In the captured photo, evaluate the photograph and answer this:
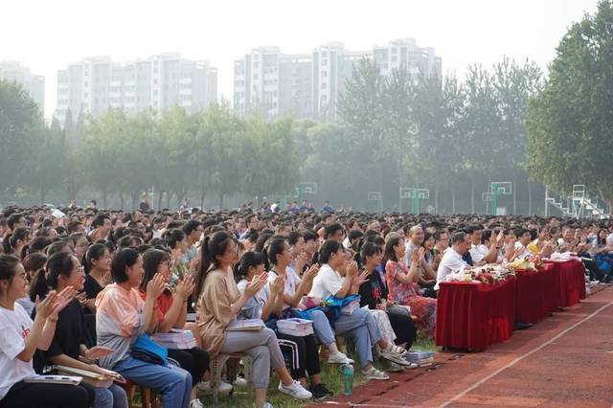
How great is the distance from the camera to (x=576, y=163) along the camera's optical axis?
4644 centimetres

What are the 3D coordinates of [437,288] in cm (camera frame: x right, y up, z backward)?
(166, -108, -1319)

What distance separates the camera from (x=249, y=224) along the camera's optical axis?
20203mm

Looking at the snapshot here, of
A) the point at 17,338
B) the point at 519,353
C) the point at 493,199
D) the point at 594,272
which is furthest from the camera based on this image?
the point at 493,199

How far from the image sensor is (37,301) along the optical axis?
683 centimetres

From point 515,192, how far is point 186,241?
2345 inches

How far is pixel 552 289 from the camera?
693 inches

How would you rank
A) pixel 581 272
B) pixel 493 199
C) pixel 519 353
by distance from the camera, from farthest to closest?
pixel 493 199 → pixel 581 272 → pixel 519 353

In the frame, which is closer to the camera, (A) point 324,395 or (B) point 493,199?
(A) point 324,395

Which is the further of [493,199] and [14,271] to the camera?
[493,199]

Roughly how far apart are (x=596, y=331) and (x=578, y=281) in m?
4.91

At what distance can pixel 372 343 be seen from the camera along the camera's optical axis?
1092cm

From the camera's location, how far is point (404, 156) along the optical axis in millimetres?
78688

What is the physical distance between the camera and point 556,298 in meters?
18.0

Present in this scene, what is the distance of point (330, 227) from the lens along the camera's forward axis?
532 inches

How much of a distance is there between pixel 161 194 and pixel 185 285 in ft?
177

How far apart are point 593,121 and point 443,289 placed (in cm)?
3592

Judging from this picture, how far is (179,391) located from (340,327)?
3248 millimetres

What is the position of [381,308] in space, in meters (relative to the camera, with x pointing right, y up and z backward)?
(0.84, -1.17, -11.58)

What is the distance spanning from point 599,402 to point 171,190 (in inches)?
2081

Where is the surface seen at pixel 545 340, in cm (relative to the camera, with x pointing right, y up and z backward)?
(324, -185, -1405)

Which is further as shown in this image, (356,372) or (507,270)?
(507,270)

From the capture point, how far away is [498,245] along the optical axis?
17312 mm
